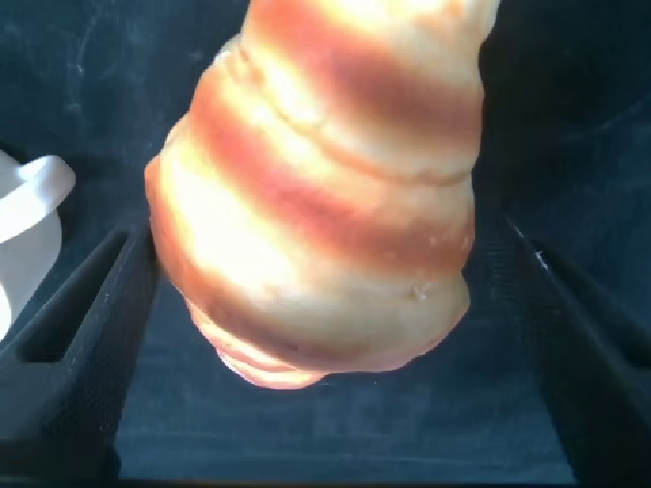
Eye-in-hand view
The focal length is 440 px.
- Which is closer to where the photo was taken from, the spot at pixel (19,376) or the spot at pixel (56,198)?
= spot at pixel (19,376)
- Compute the depth of the spot at pixel (312,327) in camera coordinates. Give it in centimetres.
= 9.0
- Q: distance between the spot at pixel (351,98) and the spot at pixel (19,376), in centimetres?
= 7.6
- How far is the spot at pixel (433,368) from the spot at pixel (186,344), in centimetres?
= 10.0
